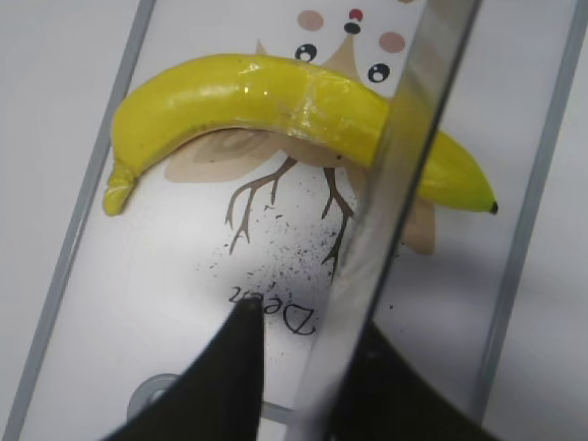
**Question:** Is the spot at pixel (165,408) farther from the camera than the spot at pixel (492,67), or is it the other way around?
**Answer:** The spot at pixel (492,67)

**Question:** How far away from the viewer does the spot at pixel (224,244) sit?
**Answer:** Around 255 millimetres

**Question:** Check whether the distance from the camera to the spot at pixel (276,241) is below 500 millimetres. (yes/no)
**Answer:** Yes

